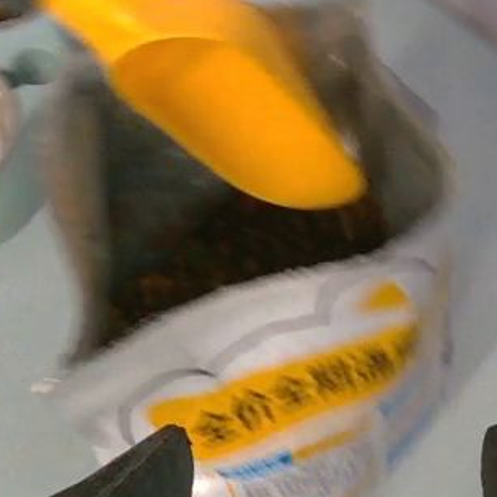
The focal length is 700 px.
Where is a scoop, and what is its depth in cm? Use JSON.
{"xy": [189, 48], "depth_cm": 24.1}
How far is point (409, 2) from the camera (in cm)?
67.3
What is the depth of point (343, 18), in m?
0.31
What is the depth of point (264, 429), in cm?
29.6
